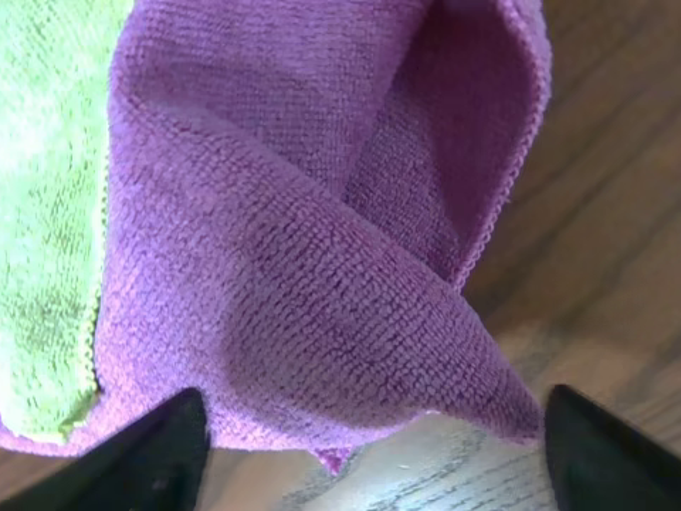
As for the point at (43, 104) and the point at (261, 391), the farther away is the point at (43, 104).
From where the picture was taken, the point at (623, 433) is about 6.9 cm away.
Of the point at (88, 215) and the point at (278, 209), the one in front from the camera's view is the point at (278, 209).
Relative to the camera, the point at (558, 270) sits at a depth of 12.4 cm.
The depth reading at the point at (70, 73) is 13.6 cm.
